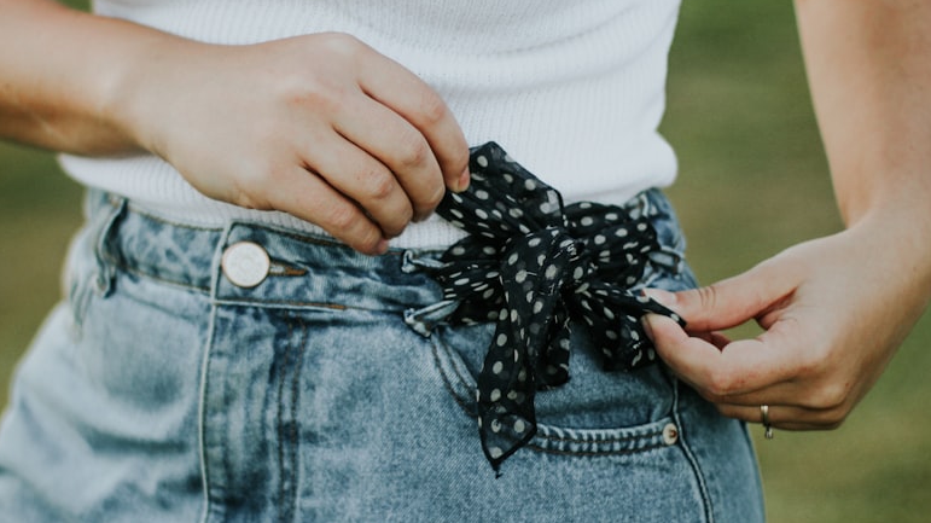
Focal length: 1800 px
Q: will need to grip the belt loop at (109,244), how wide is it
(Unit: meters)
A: approximately 0.011 meters
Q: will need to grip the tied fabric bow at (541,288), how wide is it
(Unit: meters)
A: approximately 0.142 meters
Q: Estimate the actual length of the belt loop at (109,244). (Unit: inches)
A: approximately 2.0 inches
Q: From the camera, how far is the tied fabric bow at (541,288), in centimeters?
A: approximately 83.0 centimeters
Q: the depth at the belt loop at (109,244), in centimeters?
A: approximately 92.4 centimeters
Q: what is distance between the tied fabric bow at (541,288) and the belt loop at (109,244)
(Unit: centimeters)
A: approximately 23.3 centimeters
